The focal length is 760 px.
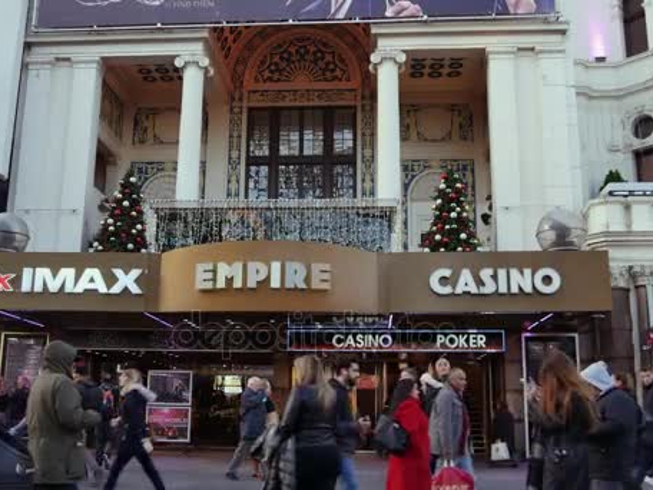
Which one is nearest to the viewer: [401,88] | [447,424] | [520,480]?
[447,424]

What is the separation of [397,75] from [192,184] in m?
6.23

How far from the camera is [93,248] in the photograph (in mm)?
19308

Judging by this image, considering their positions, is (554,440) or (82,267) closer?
(554,440)

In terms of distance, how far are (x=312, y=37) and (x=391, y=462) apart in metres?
18.6

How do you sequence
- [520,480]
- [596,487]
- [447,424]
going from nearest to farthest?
1. [596,487]
2. [447,424]
3. [520,480]

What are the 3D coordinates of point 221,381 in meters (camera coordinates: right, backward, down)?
(-2.74, -19.71, 3.56)

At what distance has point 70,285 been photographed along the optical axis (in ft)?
53.9

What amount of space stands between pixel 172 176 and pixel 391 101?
7.78 m

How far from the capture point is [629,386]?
9.93m

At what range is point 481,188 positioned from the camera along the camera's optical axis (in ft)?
76.2

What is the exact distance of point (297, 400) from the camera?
19.4 feet

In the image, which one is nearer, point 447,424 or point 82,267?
point 447,424

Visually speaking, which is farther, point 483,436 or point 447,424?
point 483,436

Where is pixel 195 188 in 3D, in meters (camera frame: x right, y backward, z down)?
(-3.41, -19.73, -1.47)

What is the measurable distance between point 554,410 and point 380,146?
47.8 feet

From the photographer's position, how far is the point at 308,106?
23947mm

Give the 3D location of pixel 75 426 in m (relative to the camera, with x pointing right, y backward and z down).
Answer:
(-1.94, -5.82, 1.40)

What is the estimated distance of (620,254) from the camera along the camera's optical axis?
736 inches

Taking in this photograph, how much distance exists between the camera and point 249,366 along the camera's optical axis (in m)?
19.6

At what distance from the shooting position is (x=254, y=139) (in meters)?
23.9

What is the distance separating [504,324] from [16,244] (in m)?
11.6

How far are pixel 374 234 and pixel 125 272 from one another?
20.2 feet
